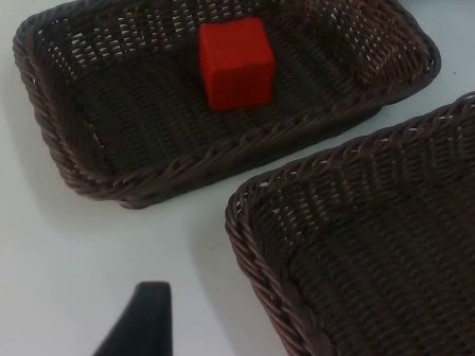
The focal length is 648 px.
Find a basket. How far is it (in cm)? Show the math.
Pixel: (48, 93)
Edges: (41, 128), (396, 0)
Span in pixels = √((396 - 41)² + (128 - 0)²) = 377 px
True span ≈ 29.5 cm
Distance from the camera = focal length × true span / span in pixels = 648 × 29.5 / 377 = 50.7 cm
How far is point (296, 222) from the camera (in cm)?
45.3
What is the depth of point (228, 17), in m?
0.578
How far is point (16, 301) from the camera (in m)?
0.451
